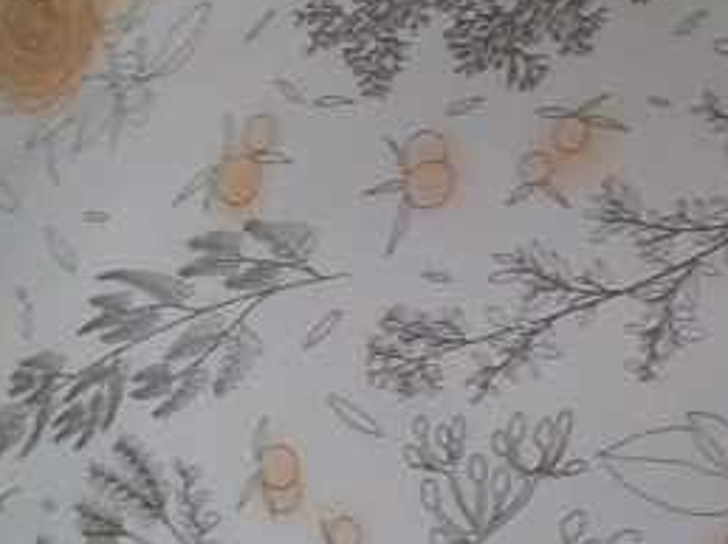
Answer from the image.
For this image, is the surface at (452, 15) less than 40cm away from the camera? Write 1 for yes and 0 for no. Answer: 1
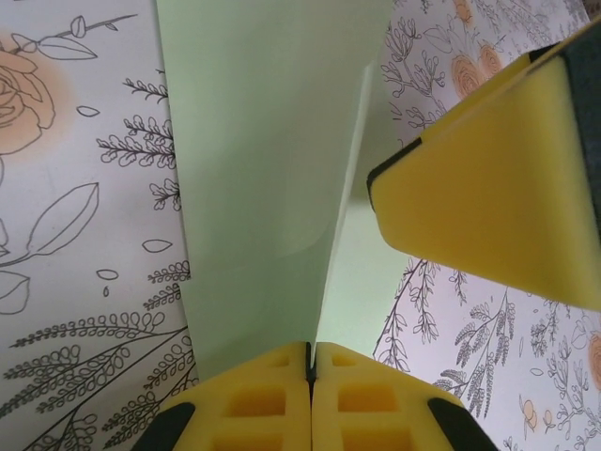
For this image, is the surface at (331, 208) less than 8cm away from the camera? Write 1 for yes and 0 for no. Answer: 0
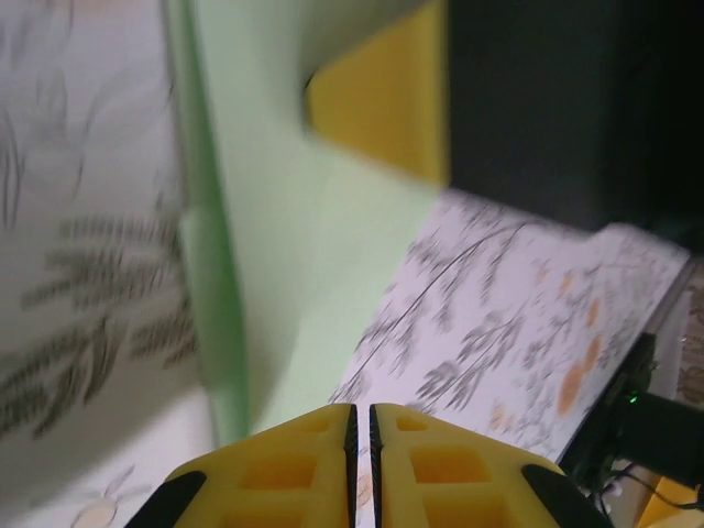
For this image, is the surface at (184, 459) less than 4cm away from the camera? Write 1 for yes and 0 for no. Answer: 0
